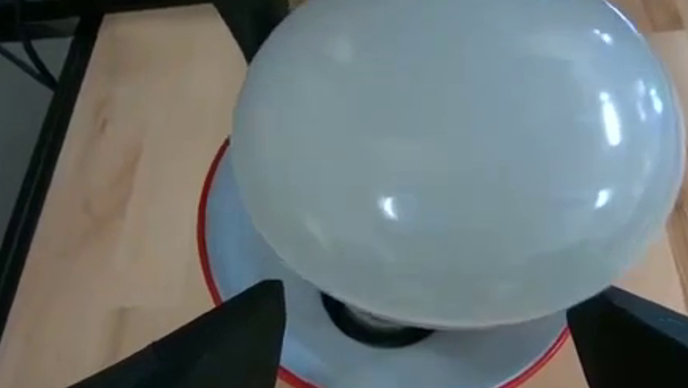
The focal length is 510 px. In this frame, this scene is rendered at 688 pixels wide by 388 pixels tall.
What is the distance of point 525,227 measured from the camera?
82 millimetres

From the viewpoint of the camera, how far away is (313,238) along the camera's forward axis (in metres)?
0.088

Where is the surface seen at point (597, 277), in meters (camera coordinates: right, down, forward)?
(0.043, 0.014, 0.083)

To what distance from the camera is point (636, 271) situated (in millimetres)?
260

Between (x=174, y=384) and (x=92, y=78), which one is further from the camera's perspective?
(x=92, y=78)

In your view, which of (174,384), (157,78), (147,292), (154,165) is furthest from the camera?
(157,78)

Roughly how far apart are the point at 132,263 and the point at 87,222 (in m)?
0.048

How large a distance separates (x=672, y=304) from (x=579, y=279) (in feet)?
0.703

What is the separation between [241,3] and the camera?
141 mm

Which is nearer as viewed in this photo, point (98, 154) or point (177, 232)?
point (177, 232)

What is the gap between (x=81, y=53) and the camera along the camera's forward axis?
423 mm

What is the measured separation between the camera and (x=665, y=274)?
0.256m

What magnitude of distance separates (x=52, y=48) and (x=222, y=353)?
1.429 ft

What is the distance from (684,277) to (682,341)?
226mm

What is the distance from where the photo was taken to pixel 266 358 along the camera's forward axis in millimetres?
94

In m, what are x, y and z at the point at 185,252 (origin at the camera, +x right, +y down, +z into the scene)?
(-0.095, 0.036, 0.321)

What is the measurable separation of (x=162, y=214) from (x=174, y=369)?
0.285 metres

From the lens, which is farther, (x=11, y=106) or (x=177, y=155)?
(x=11, y=106)

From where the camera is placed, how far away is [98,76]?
1.340 ft

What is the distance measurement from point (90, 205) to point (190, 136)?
7.7 cm

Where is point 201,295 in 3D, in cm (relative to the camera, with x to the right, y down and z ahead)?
(-8.2, 5.9, 30.5)

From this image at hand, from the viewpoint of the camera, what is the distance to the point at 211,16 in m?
0.418

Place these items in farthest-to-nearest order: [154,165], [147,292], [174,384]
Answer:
[154,165] > [147,292] > [174,384]
